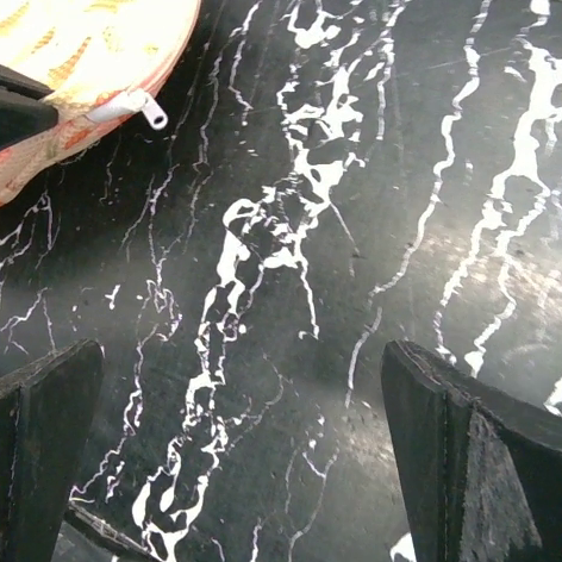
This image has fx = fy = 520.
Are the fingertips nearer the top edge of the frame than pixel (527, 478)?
yes
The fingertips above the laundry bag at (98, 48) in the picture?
no
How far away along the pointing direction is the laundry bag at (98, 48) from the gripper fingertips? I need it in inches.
5.7in
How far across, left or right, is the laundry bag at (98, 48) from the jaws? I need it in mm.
left: 64mm
